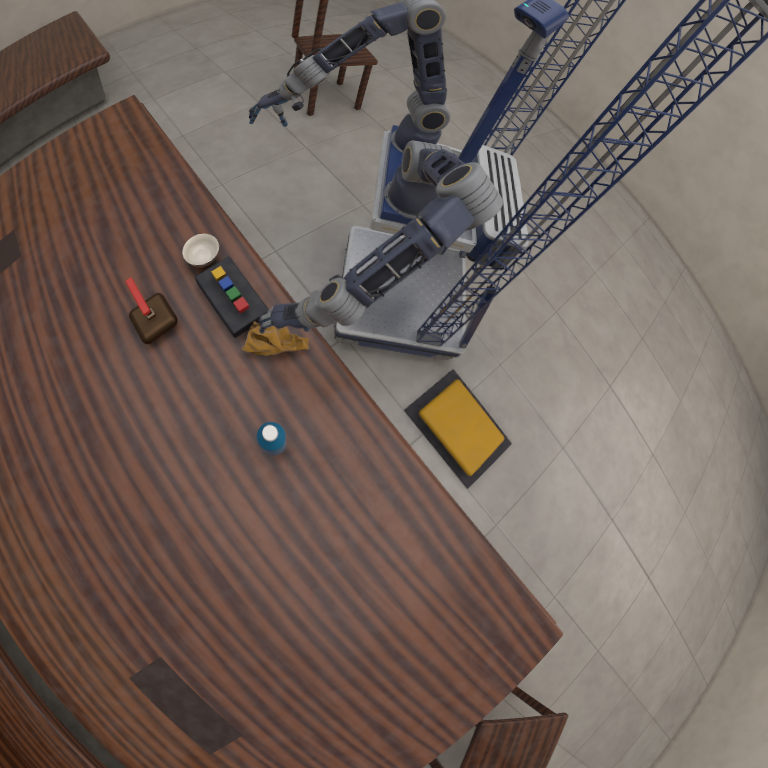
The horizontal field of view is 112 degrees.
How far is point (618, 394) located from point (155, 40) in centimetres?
487.1

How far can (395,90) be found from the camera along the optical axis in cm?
253.2

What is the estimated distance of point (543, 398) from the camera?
208.7 cm

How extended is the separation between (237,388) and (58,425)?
1.805 feet

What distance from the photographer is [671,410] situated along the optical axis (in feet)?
7.77

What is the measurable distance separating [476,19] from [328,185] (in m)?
2.98

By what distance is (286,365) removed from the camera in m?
1.03

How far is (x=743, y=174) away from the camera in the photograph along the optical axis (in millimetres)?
1927

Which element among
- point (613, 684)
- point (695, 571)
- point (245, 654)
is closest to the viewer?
point (245, 654)

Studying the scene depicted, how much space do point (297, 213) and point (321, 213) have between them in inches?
5.33

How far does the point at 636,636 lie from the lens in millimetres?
1858

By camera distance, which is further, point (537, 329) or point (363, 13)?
point (363, 13)

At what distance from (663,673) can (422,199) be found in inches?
134.56

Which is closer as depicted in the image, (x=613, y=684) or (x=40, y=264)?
(x=40, y=264)

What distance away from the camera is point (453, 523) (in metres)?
1.03

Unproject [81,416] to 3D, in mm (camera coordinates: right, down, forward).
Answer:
(-824, 89, 851)

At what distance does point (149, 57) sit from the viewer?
212.5 cm

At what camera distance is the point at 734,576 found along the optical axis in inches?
87.15

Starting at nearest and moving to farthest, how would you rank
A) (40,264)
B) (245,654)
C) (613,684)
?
(245,654)
(40,264)
(613,684)

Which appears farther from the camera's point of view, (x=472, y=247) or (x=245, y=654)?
(x=472, y=247)

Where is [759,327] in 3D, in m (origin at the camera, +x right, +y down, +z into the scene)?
(3.589, -0.540, 2.519)

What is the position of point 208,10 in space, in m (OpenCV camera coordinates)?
(-1.813, -3.858, 2.457)

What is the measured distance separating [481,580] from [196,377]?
0.97 metres
